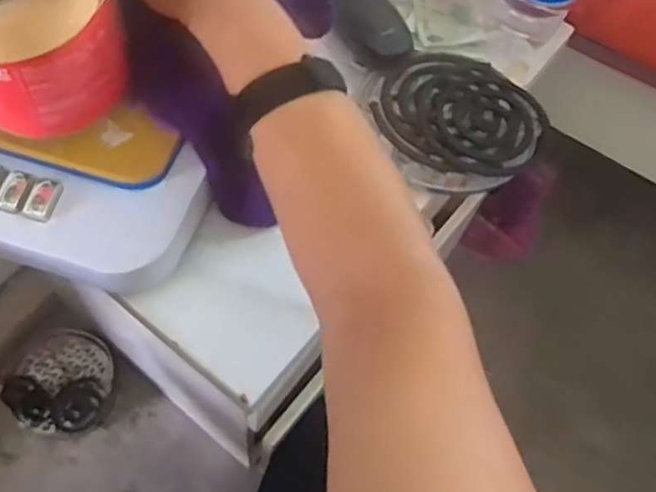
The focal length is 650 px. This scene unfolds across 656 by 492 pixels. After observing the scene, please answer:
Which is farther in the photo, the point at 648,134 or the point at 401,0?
the point at 648,134

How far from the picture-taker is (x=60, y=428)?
32.32 inches

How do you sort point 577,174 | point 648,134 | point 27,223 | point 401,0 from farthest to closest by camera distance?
point 577,174 → point 648,134 → point 401,0 → point 27,223

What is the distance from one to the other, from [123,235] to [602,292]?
2.209ft

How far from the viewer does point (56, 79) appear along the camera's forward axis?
366 millimetres

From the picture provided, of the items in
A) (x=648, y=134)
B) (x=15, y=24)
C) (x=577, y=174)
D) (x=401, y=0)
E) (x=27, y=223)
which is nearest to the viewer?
(x=15, y=24)

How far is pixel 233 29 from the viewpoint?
14.57 inches

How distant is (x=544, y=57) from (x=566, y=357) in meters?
0.46

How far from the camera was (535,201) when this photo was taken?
1035 mm

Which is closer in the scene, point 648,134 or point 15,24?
point 15,24

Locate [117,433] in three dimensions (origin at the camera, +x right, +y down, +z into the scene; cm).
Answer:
(-28.7, 25.5, 85.8)

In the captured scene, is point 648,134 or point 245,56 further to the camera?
point 648,134

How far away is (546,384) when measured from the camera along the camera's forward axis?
91.5cm

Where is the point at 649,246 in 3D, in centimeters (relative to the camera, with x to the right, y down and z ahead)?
(39.7, 0.1, 84.4)

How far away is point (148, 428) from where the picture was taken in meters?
0.86

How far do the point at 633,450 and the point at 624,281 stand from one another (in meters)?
0.21

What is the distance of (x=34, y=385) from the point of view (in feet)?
2.70

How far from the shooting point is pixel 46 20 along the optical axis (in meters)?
0.33

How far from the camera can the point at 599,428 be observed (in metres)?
0.87

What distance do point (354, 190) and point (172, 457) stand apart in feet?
2.15

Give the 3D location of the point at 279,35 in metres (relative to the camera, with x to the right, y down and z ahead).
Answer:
(-0.029, -0.123, 0.376)

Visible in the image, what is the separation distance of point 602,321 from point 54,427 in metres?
0.73

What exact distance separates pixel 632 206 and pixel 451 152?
47.4cm
